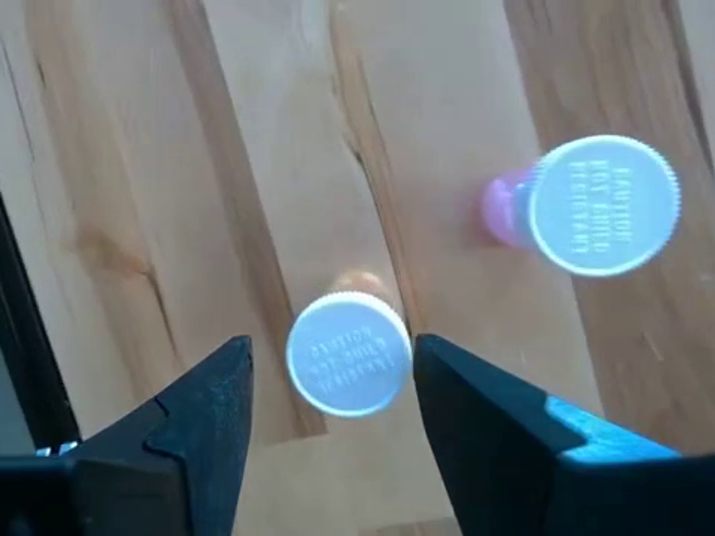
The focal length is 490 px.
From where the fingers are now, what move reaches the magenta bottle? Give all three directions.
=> Right 1.8 inches, up 1.4 inches and back 0.3 inches.
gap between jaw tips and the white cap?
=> 0.3 inches.
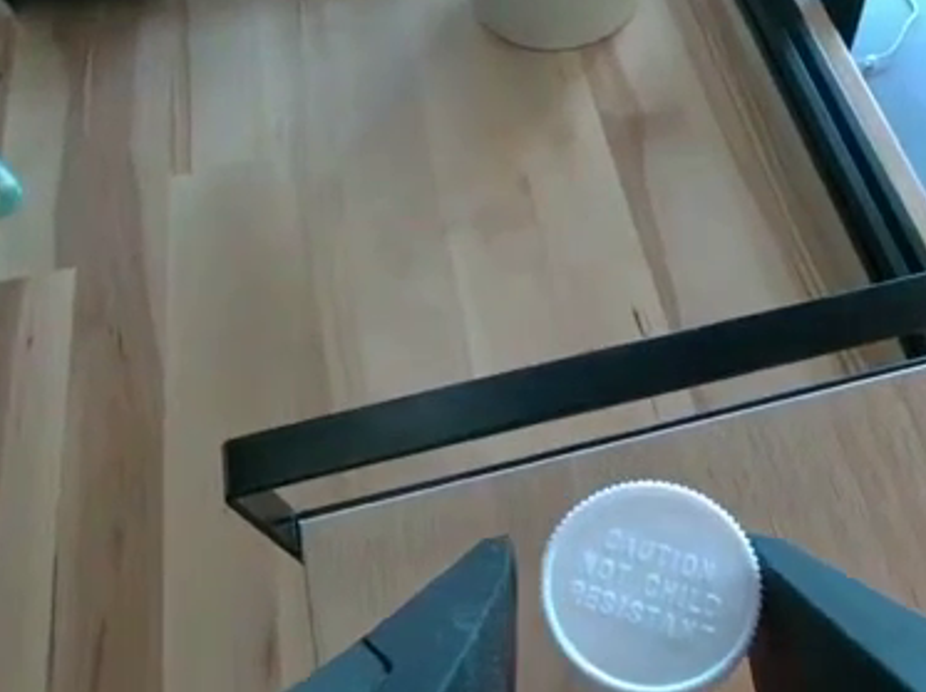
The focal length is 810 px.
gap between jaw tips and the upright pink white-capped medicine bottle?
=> 0.6 inches.
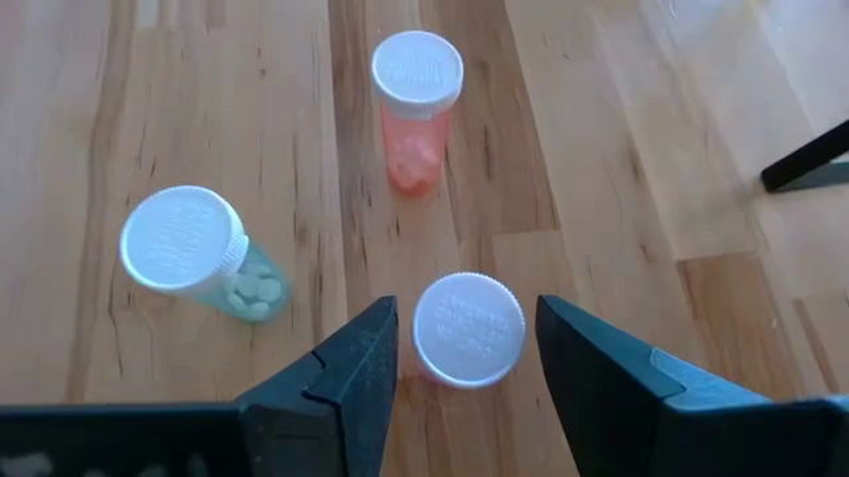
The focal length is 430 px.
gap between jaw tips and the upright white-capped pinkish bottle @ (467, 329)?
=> 0.5 inches.
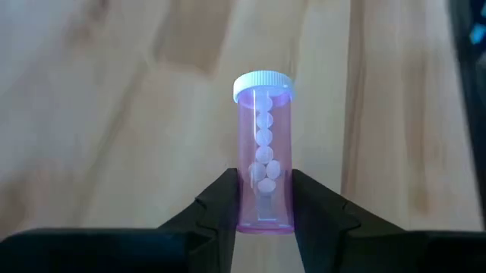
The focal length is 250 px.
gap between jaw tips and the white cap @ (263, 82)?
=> 1.7 inches.
